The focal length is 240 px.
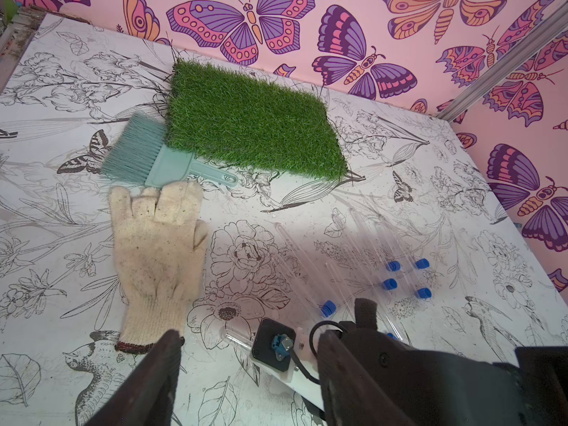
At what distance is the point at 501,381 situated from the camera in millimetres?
128

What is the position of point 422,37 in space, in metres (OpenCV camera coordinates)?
(0.342, -0.414, 0.650)

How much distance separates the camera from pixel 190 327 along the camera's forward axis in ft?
0.90

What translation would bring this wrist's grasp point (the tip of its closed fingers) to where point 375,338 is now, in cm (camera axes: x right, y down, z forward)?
(6.3, 1.8, 4.9)

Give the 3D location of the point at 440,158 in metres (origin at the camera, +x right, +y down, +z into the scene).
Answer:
(0.427, -0.142, 0.735)

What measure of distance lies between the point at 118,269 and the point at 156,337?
0.283ft

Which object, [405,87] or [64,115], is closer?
[64,115]

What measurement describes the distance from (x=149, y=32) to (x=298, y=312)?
60.9 cm

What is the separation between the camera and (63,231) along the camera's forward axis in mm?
255

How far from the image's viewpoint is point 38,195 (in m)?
0.26

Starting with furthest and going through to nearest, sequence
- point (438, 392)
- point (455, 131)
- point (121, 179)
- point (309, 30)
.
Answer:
point (455, 131) > point (309, 30) > point (121, 179) > point (438, 392)

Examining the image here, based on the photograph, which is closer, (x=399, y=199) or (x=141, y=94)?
(x=141, y=94)

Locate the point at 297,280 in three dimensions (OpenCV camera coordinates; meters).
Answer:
(0.016, 0.095, 0.365)

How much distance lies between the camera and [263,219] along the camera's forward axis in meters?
0.39

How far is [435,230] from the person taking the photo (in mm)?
566

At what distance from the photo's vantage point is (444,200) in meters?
0.64

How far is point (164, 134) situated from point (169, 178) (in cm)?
7.8

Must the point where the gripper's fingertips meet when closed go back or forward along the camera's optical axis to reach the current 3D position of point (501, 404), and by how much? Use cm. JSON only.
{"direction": "forward", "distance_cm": 2.4}

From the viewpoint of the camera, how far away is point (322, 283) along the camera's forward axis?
382mm

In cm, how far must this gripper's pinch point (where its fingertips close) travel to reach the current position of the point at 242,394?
23.0

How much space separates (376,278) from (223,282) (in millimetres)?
263

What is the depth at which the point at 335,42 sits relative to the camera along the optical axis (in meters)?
0.60

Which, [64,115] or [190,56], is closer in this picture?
[64,115]

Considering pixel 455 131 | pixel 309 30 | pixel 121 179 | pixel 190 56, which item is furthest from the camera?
pixel 455 131

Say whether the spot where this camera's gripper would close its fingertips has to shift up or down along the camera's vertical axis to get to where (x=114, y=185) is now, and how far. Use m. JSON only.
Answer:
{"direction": "up", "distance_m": 0.085}

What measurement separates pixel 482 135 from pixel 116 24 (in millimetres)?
1026

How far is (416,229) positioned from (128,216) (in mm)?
536
